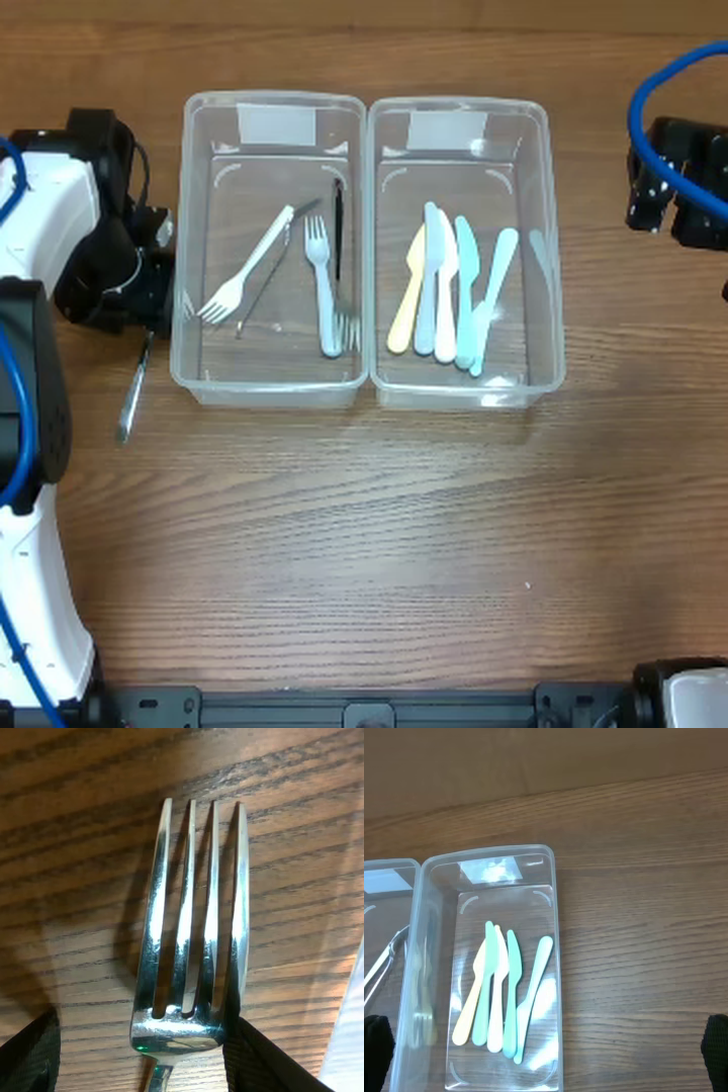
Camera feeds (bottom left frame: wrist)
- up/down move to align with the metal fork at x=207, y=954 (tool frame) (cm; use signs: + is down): -2.9
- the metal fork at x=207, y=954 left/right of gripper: right
